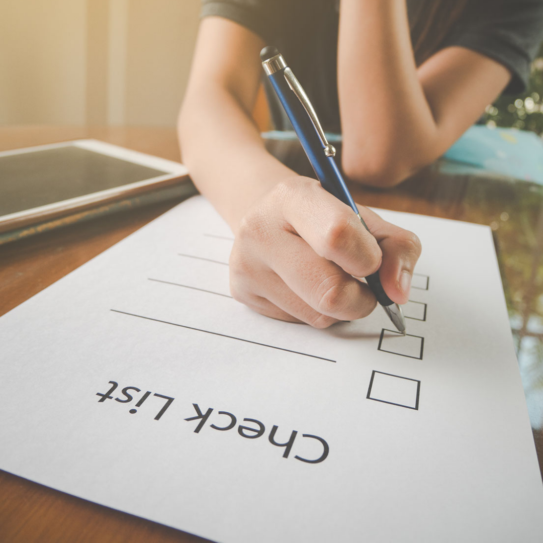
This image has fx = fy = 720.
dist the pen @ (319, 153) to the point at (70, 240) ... 15.4 centimetres.
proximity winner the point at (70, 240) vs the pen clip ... The pen clip.
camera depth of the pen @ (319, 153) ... 30.1 centimetres.
